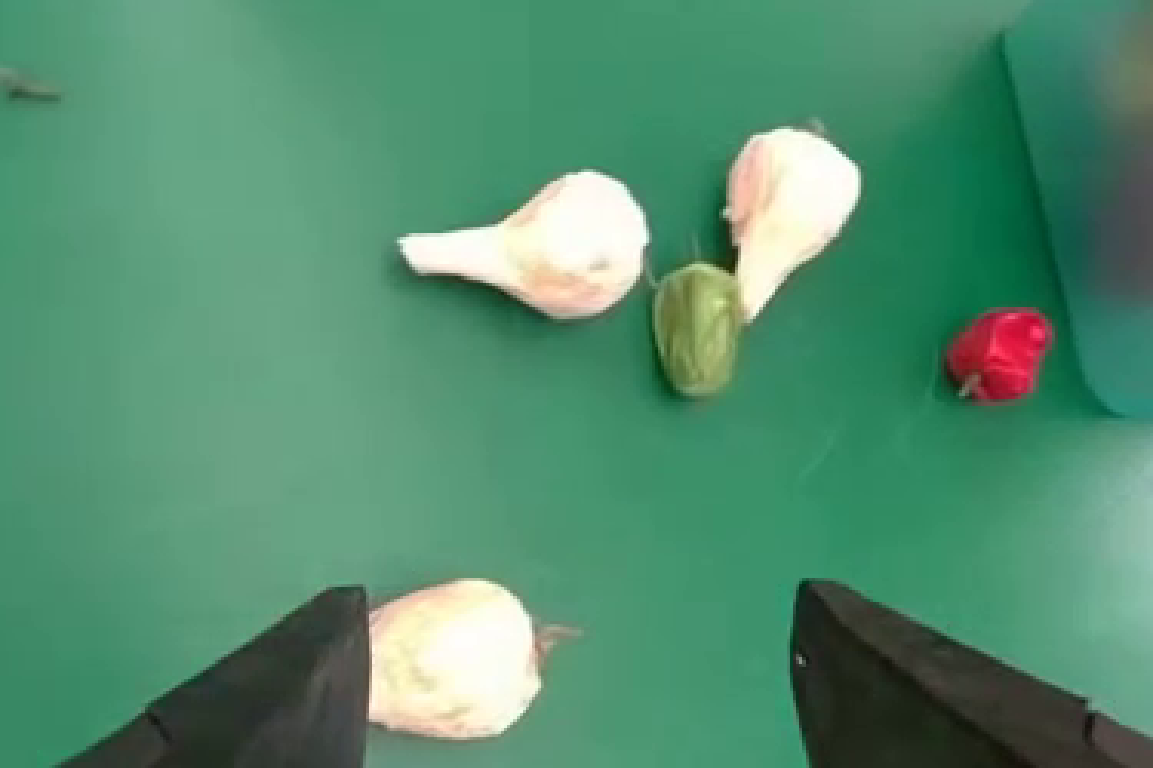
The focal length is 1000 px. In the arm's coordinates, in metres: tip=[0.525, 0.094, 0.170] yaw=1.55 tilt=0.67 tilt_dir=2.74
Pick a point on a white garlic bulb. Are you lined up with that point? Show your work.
White garlic bulb: pixel (453, 655)
Where the gripper would land, going straight down: (340, 687)
Offset right in the picture ≈ 0.022 m
Offset up in the picture ≈ 0.007 m
Picture right, in the arm's axes = (cos(yaw), sin(yaw)) = (cos(1.55), sin(1.55)) = (0.021, 1.000)
Picture up, in the arm's axes = (-sin(yaw), cos(yaw)) = (-1.000, 0.021)
Move = offset right · picture right + offset up · picture up = 0.022 · (0.021, 1.000) + 0.007 · (-1.000, 0.021) = (-0.007, 0.022) m
Goal = tip + move = (0.525, 0.094) + (-0.007, 0.022) = (0.518, 0.116) m
Length of the move = √((-0.007)² + 0.022²) = 0.023 m
Lined up (within 0.02 m)? 0.023 ≥ 0.02, so no
